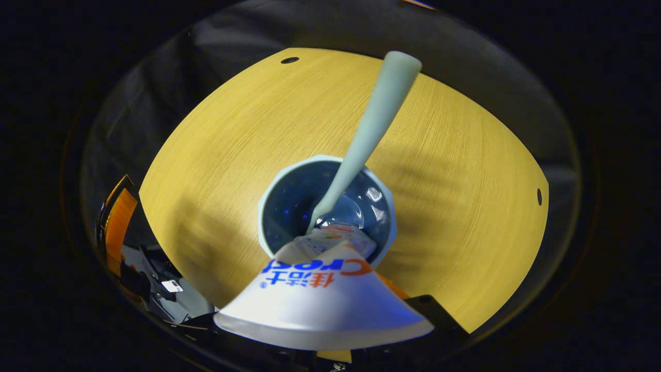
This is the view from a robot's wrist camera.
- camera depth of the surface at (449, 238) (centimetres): 17.7
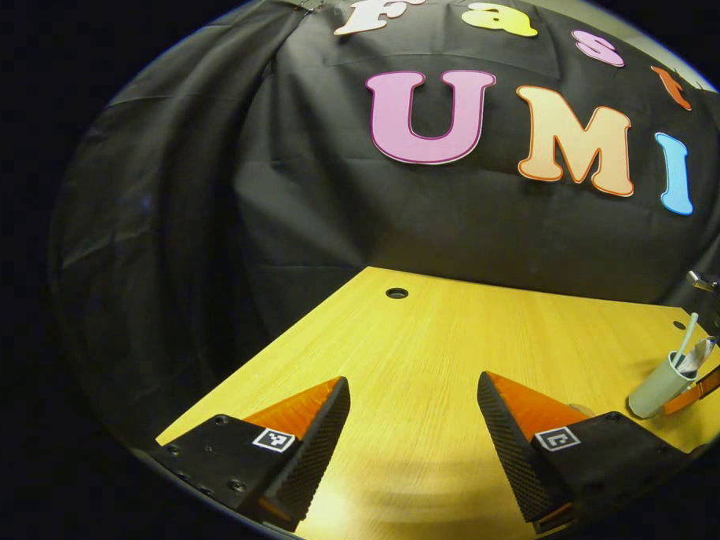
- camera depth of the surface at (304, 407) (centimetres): 10.8
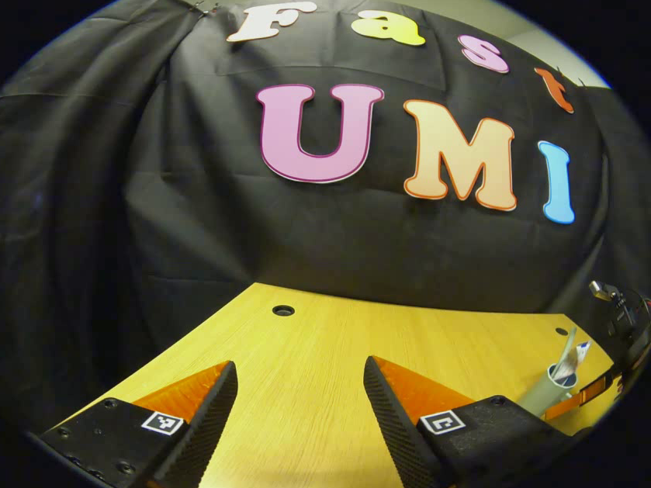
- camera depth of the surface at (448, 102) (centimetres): 51.8
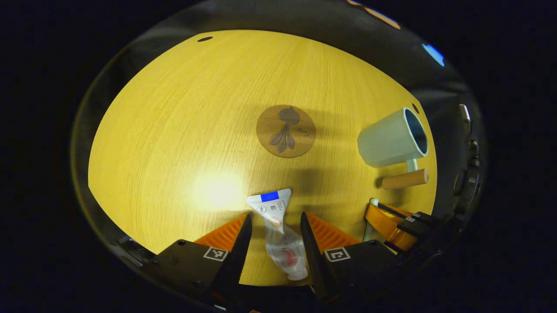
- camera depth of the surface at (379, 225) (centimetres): 14.3
